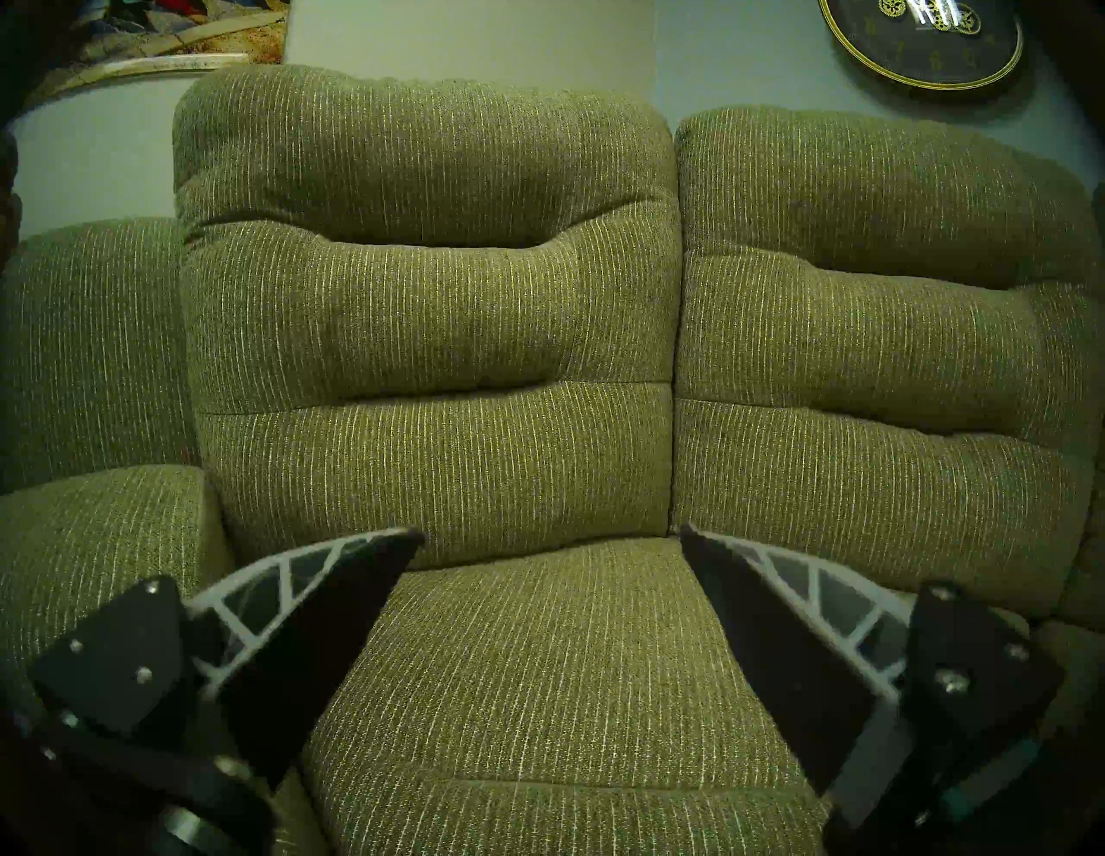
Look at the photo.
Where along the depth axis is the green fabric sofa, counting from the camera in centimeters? That's 51.8 centimetres.
